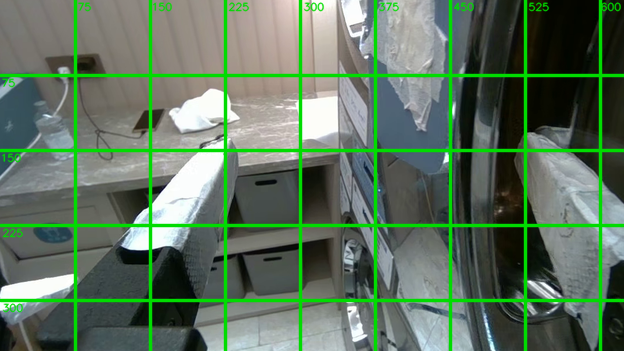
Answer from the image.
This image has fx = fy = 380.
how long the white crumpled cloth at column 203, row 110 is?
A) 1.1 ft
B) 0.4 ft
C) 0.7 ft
C) 0.7 ft

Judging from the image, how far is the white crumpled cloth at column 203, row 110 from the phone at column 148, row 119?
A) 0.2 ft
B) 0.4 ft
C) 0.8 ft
C) 0.8 ft

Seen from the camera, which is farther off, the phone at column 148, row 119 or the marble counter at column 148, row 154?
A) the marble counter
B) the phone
B) the phone

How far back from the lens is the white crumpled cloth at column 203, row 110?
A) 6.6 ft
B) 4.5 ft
B) 4.5 ft

